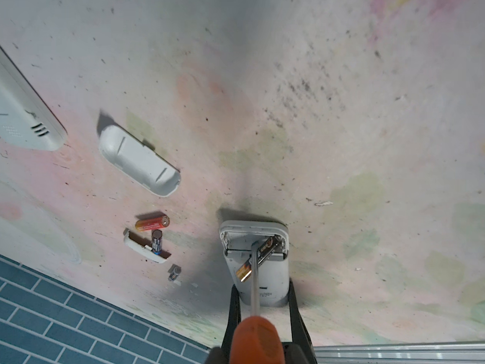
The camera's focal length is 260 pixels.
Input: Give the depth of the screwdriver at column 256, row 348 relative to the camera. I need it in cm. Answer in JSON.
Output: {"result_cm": 7.9}
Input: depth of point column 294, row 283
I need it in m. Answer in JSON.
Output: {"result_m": 0.260}
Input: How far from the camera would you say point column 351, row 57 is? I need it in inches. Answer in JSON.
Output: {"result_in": 4.1}
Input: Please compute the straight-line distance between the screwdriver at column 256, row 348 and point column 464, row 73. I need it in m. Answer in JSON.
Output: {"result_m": 0.117}
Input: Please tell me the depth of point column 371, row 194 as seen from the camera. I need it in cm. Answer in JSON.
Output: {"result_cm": 14.7}
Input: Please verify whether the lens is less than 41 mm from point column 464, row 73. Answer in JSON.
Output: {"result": false}
